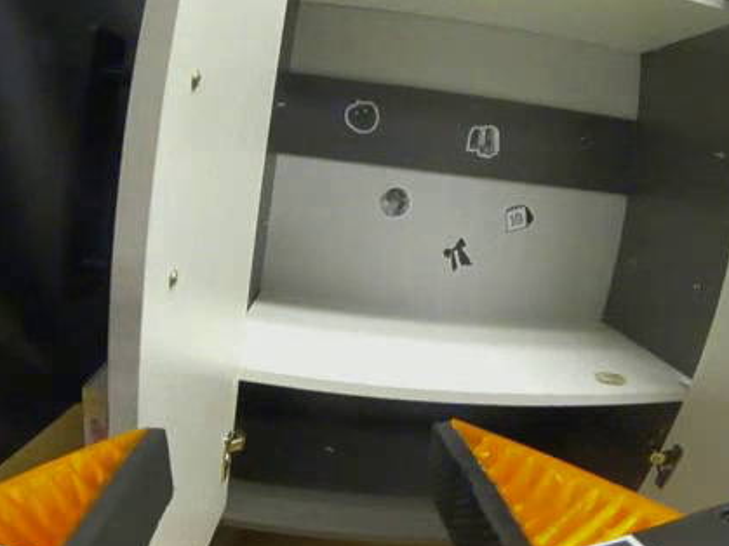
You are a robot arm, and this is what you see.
**i need the depth for the point at column 620, row 108
Give it in inches.**
28.0 inches

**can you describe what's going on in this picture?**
the camera looks into a white and dark grey cabinet that has several small stickers on its back panel. the shelves look mostly empty, apart from a small round flat thing on one of them. two orange and dark grey gripper fingers reach in from the bottom of the view.

**Out of the point at column 529, row 282 and the point at column 601, row 346, which one is the farther away?**
the point at column 529, row 282

**I want to know how far the cabinet at column 477, row 61 is from the camera. Give it in inches.**
26.8 inches

**Say whether the point at column 451, row 492 sits closer to the lens than the point at column 355, row 145 does.**
yes

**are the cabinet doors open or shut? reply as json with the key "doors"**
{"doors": "open"}

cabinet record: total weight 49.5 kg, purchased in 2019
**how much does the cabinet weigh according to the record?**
49.5 kg

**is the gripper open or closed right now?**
the gripper is open, with a wide gap between its fingers.

